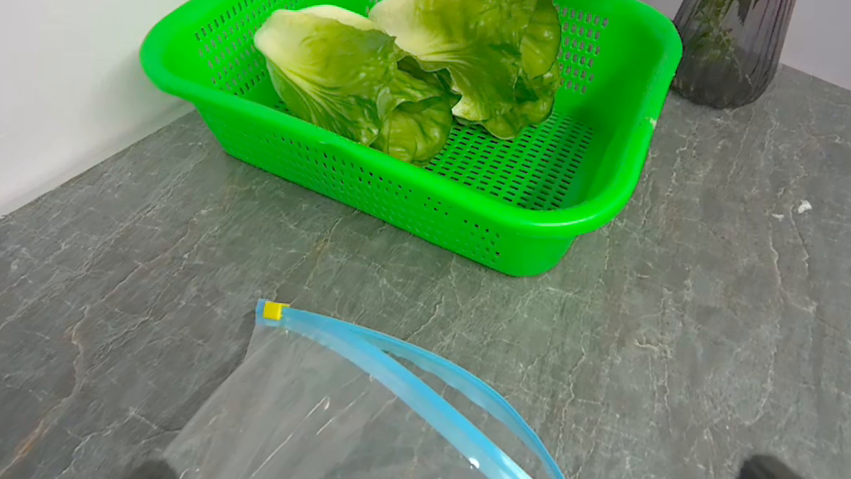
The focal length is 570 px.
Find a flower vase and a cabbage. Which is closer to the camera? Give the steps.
Flower vase: at (733, 17), depth ~ 49.8 cm
Cabbage: at (341, 80), depth ~ 40.7 cm
Depths: 40.7 < 49.8
Answer: cabbage
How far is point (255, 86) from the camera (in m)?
0.510
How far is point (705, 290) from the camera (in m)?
0.397
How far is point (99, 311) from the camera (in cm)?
38.2
